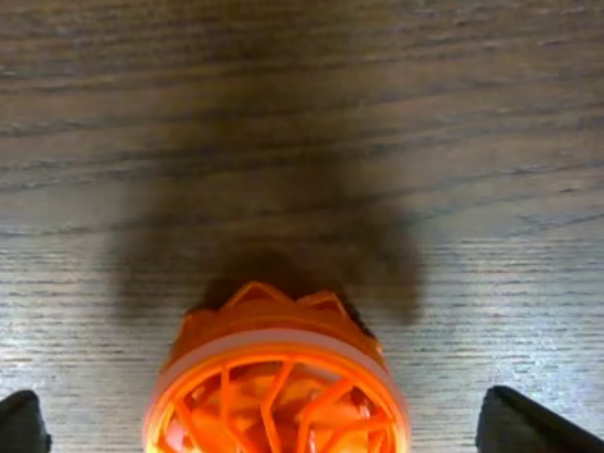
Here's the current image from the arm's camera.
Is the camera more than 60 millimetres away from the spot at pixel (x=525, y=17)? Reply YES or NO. YES
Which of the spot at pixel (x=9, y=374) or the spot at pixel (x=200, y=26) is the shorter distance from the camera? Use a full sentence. In the comparison between the spot at pixel (x=9, y=374) and the spot at pixel (x=200, y=26), the closer to the camera is the spot at pixel (x=200, y=26).
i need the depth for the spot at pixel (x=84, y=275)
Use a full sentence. The range from the camera to the spot at pixel (x=84, y=275) is 105 millimetres.
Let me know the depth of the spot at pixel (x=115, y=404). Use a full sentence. The camera sees the spot at pixel (x=115, y=404) at a depth of 118 millimetres.
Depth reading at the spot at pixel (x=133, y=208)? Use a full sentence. The camera sees the spot at pixel (x=133, y=208) at a depth of 100 millimetres.
